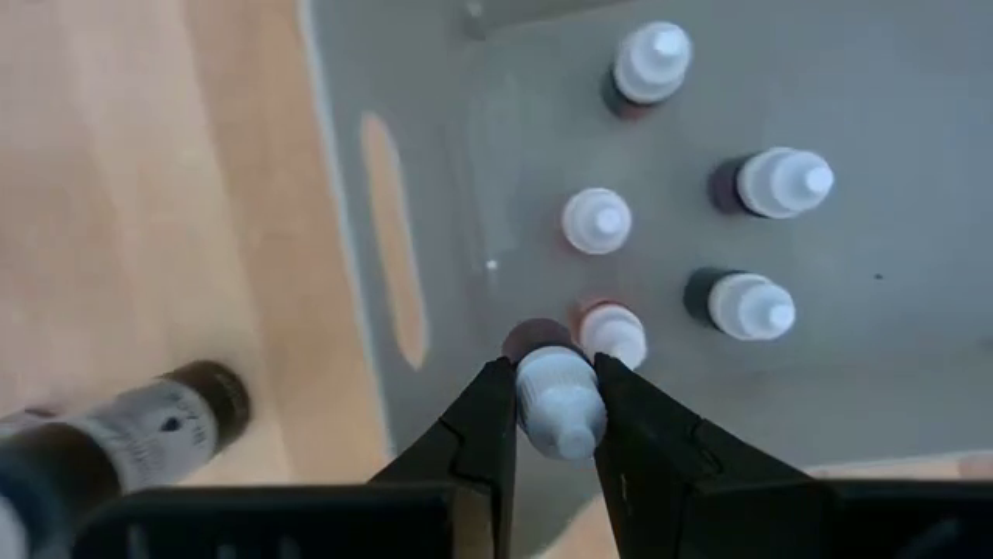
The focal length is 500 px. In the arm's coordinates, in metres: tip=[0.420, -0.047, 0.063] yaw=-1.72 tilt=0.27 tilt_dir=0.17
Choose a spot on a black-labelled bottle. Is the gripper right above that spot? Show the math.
Black-labelled bottle: pixel (115, 451)
Spot straight below the gripper: (547, 372)
Offset right in the image ≈ -0.112 m
Offset up in the image ≈ -0.025 m
Image right, in the arm's axes = (cos(yaw), sin(yaw)) = (cos(-1.72), sin(-1.72)) = (-0.149, -0.989)
Image up, in the arm's axes = (-sin(yaw), cos(yaw)) = (0.989, -0.149)
Move = offset right × image right + offset up × image up = -0.112 × (-0.149, -0.989) + (-0.025) × (0.989, -0.149) = (-0.008, 0.114) m
New position = tip + move = (0.420, -0.047) + (-0.008, 0.114) = (0.412, 0.067) m
Distance to move = √((-0.008)² + 0.114²) = 0.114 m
Lined up (within 0.02 m)? 0.114 ≥ 0.02, so no
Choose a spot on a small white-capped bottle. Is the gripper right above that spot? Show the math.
Small white-capped bottle: pixel (598, 211)
Spot straight below the gripper: (547, 372)
Offset right in the image ≈ 0.015 m
Offset up in the image ≈ 0.037 m
Image right, in the arm's axes = (cos(yaw), sin(yaw)) = (cos(-1.72), sin(-1.72)) = (-0.149, -0.989)
Image up, in the arm's axes = (-sin(yaw), cos(yaw)) = (0.989, -0.149)
Move = offset right × image right + offset up × image up = 0.015 × (-0.149, -0.989) + 0.037 × (0.989, -0.149) = (0.034, -0.020) m
New position = tip + move = (0.420, -0.047) + (0.034, -0.020) = (0.454, -0.067) m
Distance to move = √(0.034² + (-0.020)²) = 0.039 m
Lined up (within 0.02 m)? 0.039 ≥ 0.02, so no
